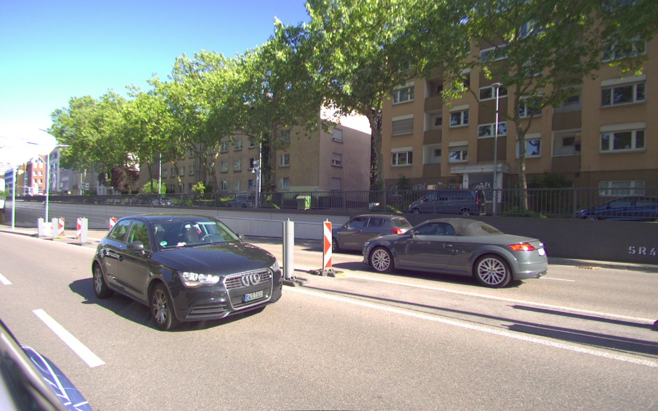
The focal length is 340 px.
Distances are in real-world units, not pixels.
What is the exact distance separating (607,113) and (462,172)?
8.86m

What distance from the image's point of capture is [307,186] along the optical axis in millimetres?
37962

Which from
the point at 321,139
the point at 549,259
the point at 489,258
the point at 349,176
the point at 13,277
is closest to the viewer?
the point at 549,259

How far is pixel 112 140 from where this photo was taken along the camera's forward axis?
51767mm

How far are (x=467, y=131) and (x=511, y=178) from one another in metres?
4.86

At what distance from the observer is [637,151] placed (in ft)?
65.6

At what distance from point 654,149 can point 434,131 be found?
13335 mm

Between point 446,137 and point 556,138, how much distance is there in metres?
7.38

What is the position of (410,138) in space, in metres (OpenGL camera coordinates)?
(7.55, 5.58, -29.72)

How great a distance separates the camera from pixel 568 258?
588 centimetres

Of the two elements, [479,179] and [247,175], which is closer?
[479,179]

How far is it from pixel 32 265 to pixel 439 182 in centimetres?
2558

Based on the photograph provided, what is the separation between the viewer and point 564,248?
19.4 feet

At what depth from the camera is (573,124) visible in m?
22.0

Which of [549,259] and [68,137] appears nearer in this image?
[549,259]

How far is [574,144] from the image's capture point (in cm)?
2265

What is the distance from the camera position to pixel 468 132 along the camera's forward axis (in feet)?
86.8

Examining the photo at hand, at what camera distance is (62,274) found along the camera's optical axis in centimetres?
828

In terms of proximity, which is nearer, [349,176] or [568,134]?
[568,134]

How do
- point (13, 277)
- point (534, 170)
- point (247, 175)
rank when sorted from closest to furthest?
point (13, 277) → point (534, 170) → point (247, 175)

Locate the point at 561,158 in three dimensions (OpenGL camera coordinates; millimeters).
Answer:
(15594, 2926, -22430)

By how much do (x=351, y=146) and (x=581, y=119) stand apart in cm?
2298

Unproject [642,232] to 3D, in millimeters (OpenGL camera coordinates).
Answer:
(9244, -788, -9933)
